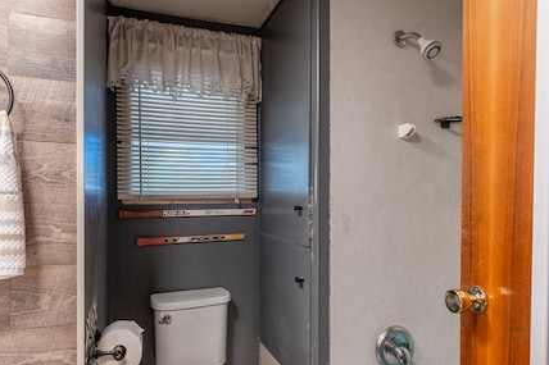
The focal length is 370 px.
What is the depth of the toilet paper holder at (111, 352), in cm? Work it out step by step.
Edges: (90, 351), (126, 351)
Physical span ≈ 11.8 cm
Span in the image = 126 − 90 = 36 px
Depth = focal length × physical span ÷ span in the image = 370 × 11.8 ÷ 36 = 121.3 cm
